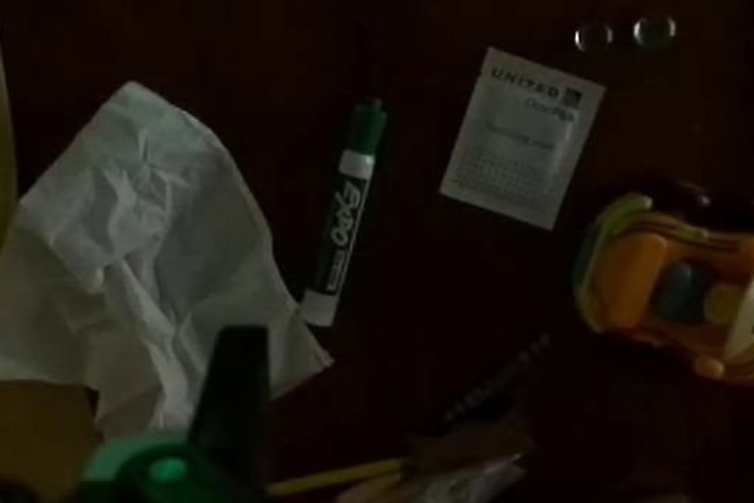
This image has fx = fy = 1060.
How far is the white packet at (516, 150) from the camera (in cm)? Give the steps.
True span ≈ 7.9 cm
Edges: (495, 212), (546, 67)
Span in pixels = √((546 - 495)² + (212 - 67)²) = 154 px
Distance = focal length · true span / span in pixels = 1060 · 7.9 / 154 = 54.4 cm
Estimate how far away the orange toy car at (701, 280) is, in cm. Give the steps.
True span ≈ 7.8 cm
Edges: (674, 349), (732, 205)
Span in pixels = √((732 - 674)² + (349 - 205)²) = 155 px
Distance = focal length · true span / span in pixels = 1060 · 7.8 / 155 = 53.3 cm
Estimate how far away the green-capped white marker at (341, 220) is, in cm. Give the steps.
True span ≈ 12.2 cm
Edges: (313, 325), (375, 98)
Span in pixels = √((375 - 313)² + (325 - 98)²) = 235 px
Distance = focal length · true span / span in pixels = 1060 · 12.2 / 235 = 55.0 cm
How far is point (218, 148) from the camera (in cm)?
54.8
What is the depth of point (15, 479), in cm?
57.9
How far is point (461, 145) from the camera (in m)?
0.55
